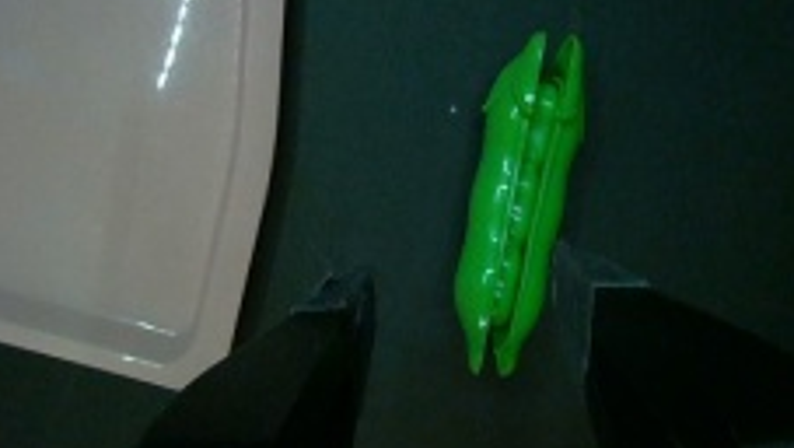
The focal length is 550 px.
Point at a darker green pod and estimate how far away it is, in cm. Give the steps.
Location: (515, 208)
Edge pixels: (472, 196), (562, 210)
Size in the image = sqrt((562 - 472)**2 + (210 - 196)**2) = 91 px
Real size ~ 3.0 cm
Distance = focal length * real size / size in the image = 550 * 3.0 / 91 = 18.1 cm
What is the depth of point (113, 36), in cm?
20.9
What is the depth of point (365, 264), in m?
0.20
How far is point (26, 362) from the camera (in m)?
0.21
